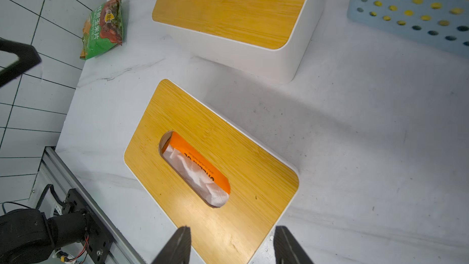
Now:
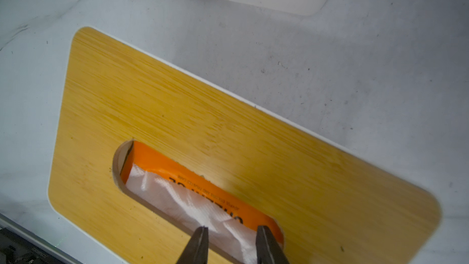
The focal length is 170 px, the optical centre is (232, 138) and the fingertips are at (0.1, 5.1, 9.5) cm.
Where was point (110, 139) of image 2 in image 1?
[162, 128]
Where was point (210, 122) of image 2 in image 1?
[207, 126]
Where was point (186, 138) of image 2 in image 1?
[196, 132]
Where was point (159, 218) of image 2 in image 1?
[175, 172]
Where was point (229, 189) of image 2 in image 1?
[210, 160]
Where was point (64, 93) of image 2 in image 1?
[148, 105]
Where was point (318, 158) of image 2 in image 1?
[251, 150]
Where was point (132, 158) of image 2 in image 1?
[169, 141]
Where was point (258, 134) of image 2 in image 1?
[226, 134]
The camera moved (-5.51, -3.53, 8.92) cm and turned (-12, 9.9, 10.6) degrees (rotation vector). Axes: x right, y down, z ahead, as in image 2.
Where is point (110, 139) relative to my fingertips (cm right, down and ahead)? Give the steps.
Match in image 1: (162, 128)
Lens distortion: small
Without the rotation = (162, 128) rotated by (12, -9.9, -10.6) degrees = (118, 107)
Shift in y = 107 - 139 = -32 px
Pixels from centre = 107 - 138 = -31 px
Depth = (focal length * move down - pixels from centre * move ahead) / shift = (170 * (-3.53) - (-31) * 8.92) / (-32) = (-600.1 - (-276.52)) / (-32) = -323.58 / (-32) = 10.1 cm
Right of the camera = (x - centre x) * depth / focal length = (110 - 232) * 10.1 / 170 = -7.2 cm
Down from the camera = (y - centre y) * depth / focal length = (139 - 138) * 10.1 / 170 = 0.1 cm
From the fingertips = (right, down, depth) - fingertips = (-7.2, 0.1, 10.1) - (0.1, 5.1, 9.5) = (-7.3, -5.0, 0.6) cm
Between the fingers? no
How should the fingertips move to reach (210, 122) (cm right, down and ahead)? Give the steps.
Match in image 1: (207, 126)
Lens distortion: small
Without the rotation = (207, 126) rotated by (12, -9.9, -10.6) degrees = (169, 96)
Shift in x = 169 - 210 = -41 px
Pixels from centre = 169 - 232 = -63 px
Depth = (focal length * move right - pixels from centre * move ahead) / shift = (170 * (-5.51) - (-63) * 8.92) / (-41) = (-936.7 - (-561.96)) / (-41) = -374.74 / (-41) = 9.1 cm
Right of the camera = (x - centre x) * depth / focal length = (210 - 232) * 9.1 / 170 = -1.2 cm
Down from the camera = (y - centre y) * depth / focal length = (122 - 138) * 9.1 / 170 = -0.9 cm
From the fingertips = (right, down, depth) - fingertips = (-1.2, -0.9, 9.1) - (0.1, 5.1, 9.5) = (-1.3, -6.0, -0.4) cm
Between the fingers? no
